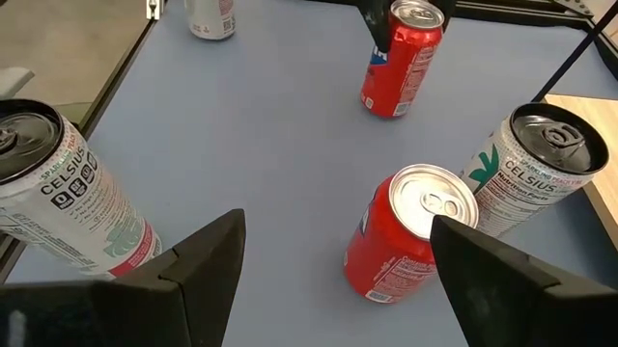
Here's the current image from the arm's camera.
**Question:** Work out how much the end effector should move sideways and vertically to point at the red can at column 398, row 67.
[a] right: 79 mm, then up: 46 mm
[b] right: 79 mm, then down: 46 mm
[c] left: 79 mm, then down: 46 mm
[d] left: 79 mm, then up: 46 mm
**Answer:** [a]

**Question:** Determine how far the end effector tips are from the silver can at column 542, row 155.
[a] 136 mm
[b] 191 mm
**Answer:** [a]

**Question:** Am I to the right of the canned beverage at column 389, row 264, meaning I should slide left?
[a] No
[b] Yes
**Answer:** [a]

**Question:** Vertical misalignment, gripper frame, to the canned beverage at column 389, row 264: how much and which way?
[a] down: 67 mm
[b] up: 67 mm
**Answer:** [a]

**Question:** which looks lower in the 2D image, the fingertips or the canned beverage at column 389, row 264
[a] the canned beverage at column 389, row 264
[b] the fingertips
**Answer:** [a]

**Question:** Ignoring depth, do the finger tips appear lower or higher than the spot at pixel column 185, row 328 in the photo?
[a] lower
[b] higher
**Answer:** [b]

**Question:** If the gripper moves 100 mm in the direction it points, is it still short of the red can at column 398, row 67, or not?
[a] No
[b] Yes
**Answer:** [b]

